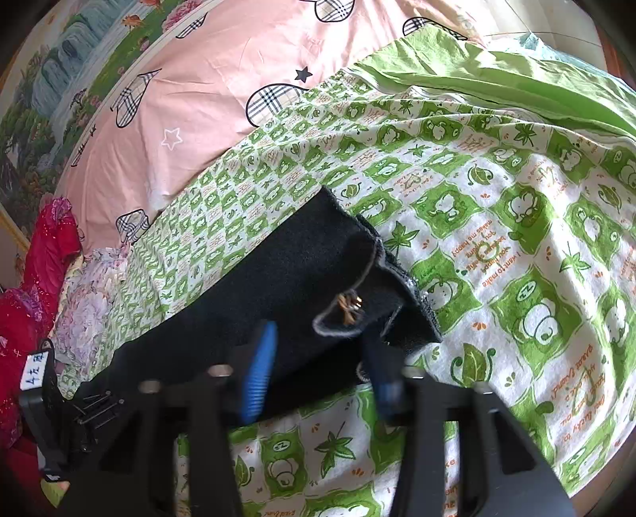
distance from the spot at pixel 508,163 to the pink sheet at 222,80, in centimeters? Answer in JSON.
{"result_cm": 60.3}
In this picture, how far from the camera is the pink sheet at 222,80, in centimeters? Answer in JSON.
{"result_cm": 43.7}
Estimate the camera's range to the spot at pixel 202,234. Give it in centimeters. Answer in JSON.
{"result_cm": 41.9}
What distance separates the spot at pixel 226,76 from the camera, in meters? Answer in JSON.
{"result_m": 0.435}
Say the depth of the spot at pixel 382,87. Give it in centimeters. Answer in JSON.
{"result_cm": 36.9}
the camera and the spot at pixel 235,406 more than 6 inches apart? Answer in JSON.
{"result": false}
